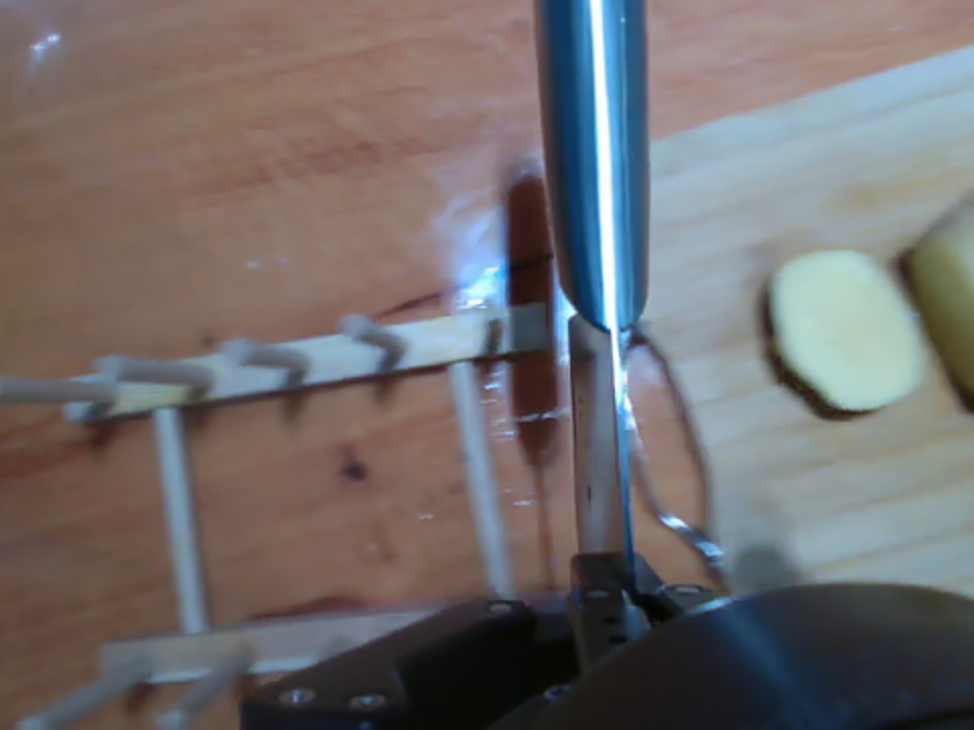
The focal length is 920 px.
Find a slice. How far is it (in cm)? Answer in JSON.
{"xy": [843, 331], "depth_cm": 35.9}
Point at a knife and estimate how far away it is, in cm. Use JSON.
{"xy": [597, 183], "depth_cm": 18.5}
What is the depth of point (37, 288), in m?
0.423
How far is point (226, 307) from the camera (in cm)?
41.5
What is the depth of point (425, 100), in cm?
41.4
